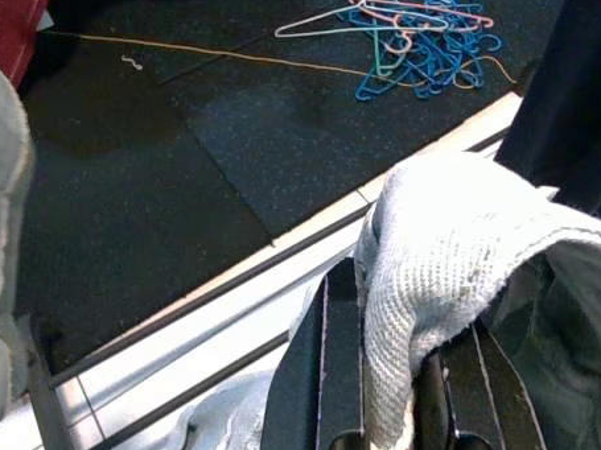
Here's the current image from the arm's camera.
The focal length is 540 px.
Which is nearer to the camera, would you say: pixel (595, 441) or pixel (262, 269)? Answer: pixel (595, 441)
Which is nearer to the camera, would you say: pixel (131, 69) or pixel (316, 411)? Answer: pixel (316, 411)
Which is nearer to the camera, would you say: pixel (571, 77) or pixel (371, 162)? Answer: pixel (571, 77)
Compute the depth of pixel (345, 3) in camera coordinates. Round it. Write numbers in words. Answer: fifty inches
